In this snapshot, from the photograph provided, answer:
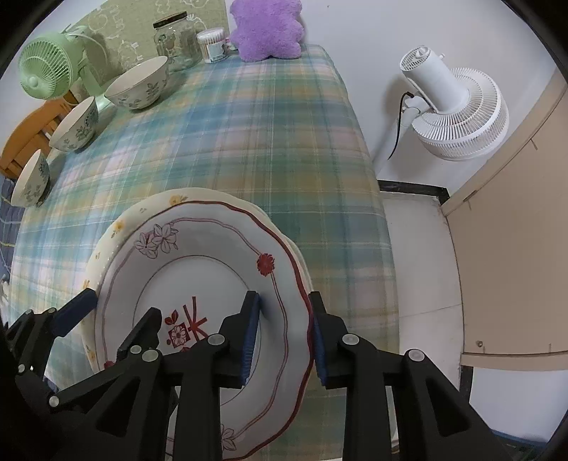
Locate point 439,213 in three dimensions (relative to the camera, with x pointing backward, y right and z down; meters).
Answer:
(-1.003, 0.890, -0.168)

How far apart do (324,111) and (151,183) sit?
0.779 ft

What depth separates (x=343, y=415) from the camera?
0.140 metres

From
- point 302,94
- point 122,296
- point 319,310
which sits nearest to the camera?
point 319,310

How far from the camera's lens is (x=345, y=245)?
0.190 m

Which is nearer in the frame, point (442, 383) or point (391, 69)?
point (442, 383)

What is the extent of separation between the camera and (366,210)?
0.201 metres

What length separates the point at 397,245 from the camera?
3.120ft

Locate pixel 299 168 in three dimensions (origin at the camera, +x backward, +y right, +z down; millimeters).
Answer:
(-218, 18, -77)

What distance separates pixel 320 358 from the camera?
0.079 m

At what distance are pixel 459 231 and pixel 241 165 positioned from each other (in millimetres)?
1179

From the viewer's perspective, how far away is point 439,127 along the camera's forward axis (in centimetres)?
34.4

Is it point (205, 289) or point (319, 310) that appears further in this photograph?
point (205, 289)

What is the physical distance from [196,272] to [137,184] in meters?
0.162

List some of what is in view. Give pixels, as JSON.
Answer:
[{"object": "white floor fan", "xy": [451, 106]}]

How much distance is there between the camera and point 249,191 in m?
0.209

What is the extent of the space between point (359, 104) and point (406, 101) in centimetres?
21.2

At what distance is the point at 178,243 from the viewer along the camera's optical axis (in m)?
0.151
